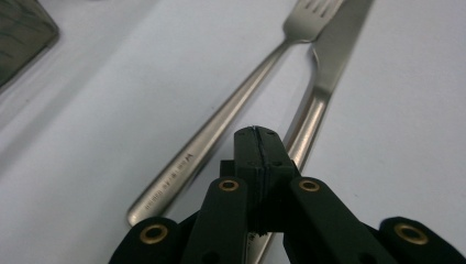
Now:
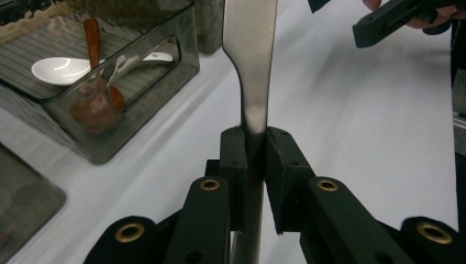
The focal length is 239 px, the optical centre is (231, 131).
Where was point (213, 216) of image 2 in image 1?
on the gripper
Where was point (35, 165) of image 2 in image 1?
out of view
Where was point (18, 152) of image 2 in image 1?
out of view
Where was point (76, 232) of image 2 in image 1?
[80, 67]
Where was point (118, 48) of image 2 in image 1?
out of view
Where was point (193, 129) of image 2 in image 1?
out of view
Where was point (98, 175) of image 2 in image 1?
[97, 9]
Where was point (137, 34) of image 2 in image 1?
out of view
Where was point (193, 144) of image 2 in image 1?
out of view
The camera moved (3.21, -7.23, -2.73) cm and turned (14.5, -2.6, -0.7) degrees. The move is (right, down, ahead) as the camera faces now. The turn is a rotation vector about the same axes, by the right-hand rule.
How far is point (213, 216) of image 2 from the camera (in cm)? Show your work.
Same point in image 1: it moves with the camera, so can't triangulate
Depth ≈ 5.7 cm
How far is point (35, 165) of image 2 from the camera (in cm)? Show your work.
Same point in image 1: out of view, so can't triangulate
Depth ≈ 19.5 cm
